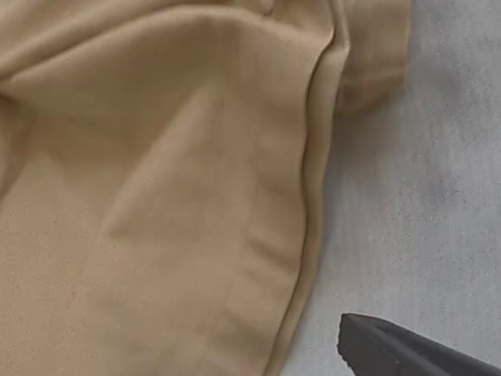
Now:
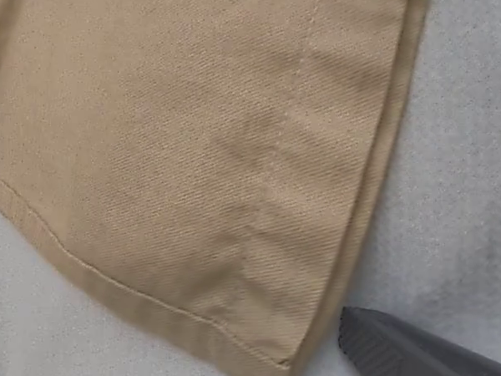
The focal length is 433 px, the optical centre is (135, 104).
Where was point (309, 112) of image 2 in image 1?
out of view
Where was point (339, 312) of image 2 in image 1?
out of view
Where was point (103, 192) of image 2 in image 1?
out of view
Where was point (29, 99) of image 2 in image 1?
out of view
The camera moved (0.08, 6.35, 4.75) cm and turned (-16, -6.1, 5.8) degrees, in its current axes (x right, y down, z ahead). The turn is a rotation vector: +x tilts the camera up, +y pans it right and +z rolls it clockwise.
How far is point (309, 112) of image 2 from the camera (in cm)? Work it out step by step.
Same point in image 1: out of view, so can't triangulate
Estimated depth ≈ 8.4 cm
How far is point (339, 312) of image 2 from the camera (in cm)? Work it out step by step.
Same point in image 1: out of view, so can't triangulate
Estimated depth ≈ 7.4 cm
